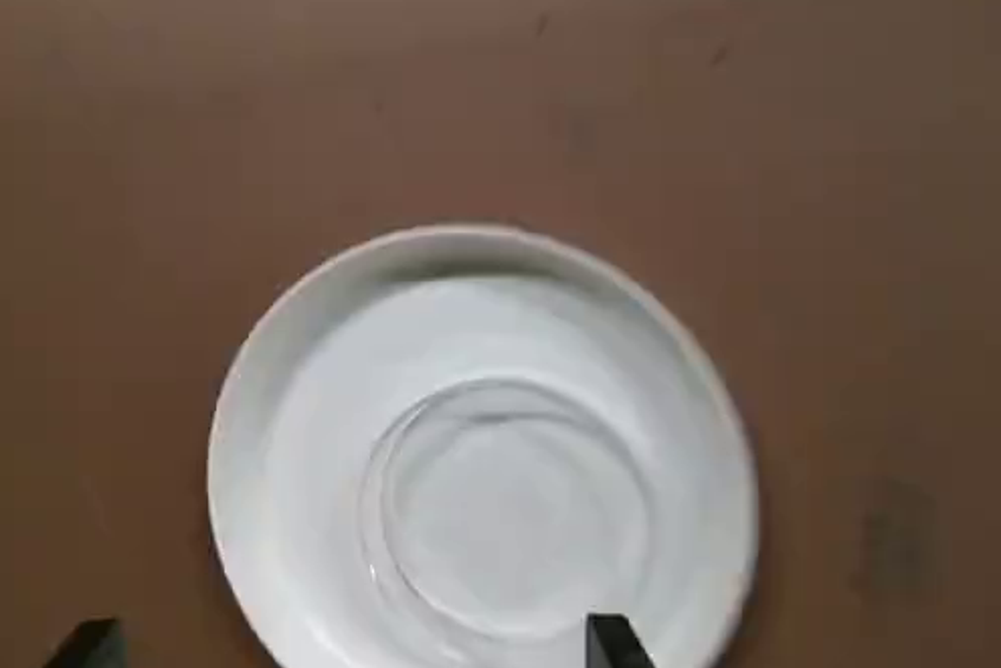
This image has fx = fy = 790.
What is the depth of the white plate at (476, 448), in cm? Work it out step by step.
Actual size ≈ 19.2 cm
Edge pixels: (258, 632), (705, 356)
Size in the image = √((705 - 258)² + (632 - 356)²) = 525 px
Distance from the camera = focal length × actual size / size in the image = 790 × 19.2 / 525 = 28.9 cm
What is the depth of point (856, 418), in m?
0.246
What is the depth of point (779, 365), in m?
0.251
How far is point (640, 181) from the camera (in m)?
0.257
